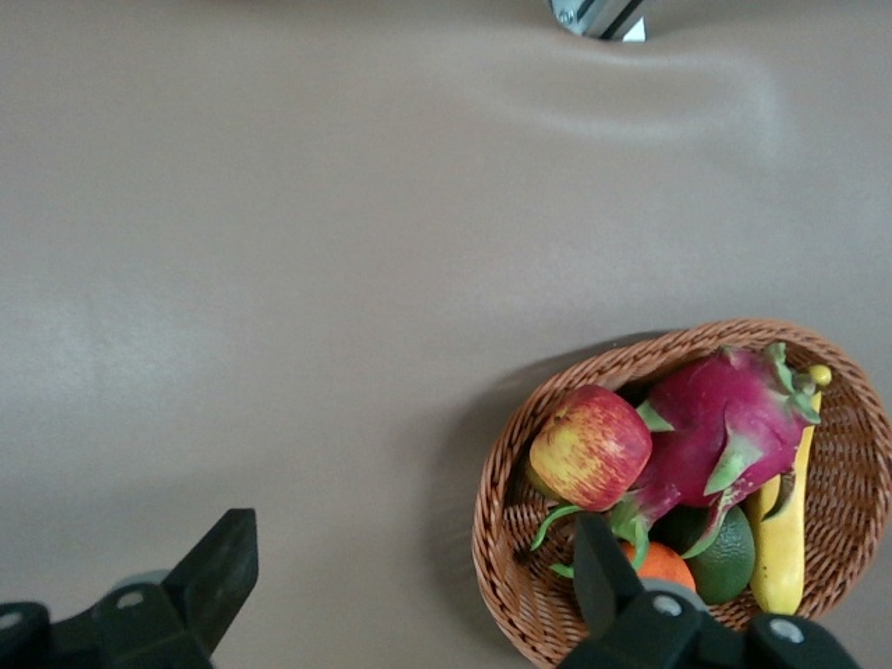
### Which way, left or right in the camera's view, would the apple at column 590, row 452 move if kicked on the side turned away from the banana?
Right

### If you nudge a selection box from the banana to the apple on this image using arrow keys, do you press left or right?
Left

